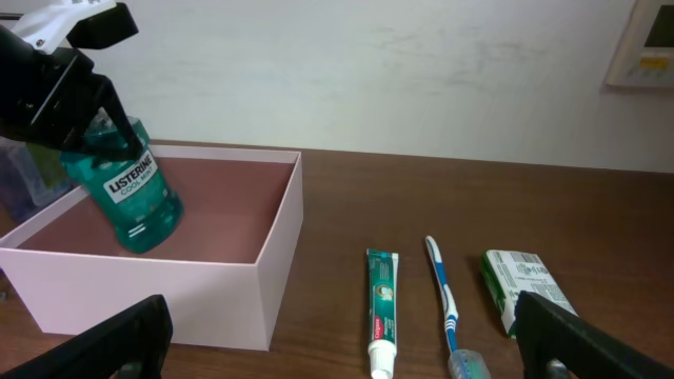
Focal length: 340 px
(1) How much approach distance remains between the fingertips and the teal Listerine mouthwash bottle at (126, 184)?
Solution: Estimated 22.6 cm.
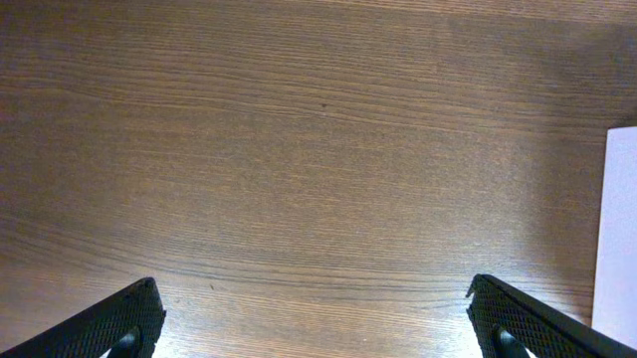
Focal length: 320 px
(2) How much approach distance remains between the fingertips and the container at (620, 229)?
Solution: Estimated 17.1 cm.
